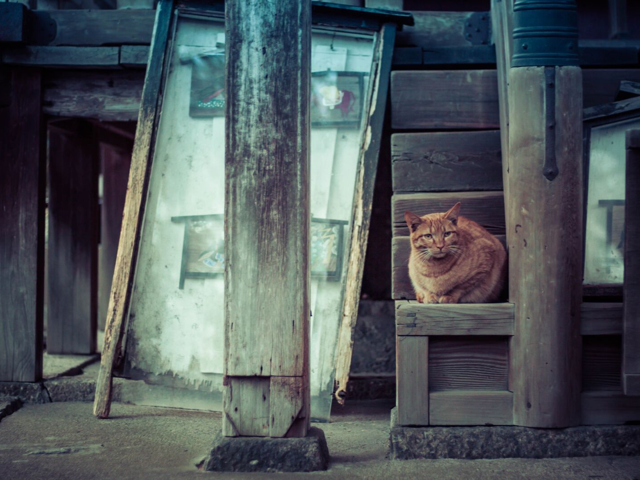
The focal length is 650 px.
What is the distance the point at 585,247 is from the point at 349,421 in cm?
182

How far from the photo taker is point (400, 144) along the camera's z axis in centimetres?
354

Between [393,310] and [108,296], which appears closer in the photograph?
[393,310]

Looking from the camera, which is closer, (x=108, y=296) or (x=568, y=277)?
(x=568, y=277)

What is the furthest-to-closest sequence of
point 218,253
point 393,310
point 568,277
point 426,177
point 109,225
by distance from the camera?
1. point 109,225
2. point 393,310
3. point 218,253
4. point 426,177
5. point 568,277

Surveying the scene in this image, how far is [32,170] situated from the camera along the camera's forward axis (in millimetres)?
4569

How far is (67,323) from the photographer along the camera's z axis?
575 cm

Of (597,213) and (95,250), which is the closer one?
(597,213)

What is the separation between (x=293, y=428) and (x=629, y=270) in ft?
5.19

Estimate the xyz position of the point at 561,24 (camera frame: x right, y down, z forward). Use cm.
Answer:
(113, -101, 303)

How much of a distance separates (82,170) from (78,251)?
719mm

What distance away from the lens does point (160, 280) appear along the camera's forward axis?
415 cm

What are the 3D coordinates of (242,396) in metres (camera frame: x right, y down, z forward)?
(-0.34, 0.68, 2.84)

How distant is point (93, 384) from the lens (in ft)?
15.4

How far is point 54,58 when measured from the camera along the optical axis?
14.6 ft

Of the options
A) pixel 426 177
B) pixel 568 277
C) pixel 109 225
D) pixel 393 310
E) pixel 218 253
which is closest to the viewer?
pixel 568 277

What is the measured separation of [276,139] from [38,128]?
2.50m

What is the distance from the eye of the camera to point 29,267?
15.0ft

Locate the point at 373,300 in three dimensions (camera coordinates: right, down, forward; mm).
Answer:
(428, 485, 5187)

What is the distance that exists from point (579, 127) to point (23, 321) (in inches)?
150

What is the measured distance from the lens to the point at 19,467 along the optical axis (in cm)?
306

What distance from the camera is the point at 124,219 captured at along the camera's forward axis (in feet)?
13.3

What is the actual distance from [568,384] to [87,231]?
4362 millimetres
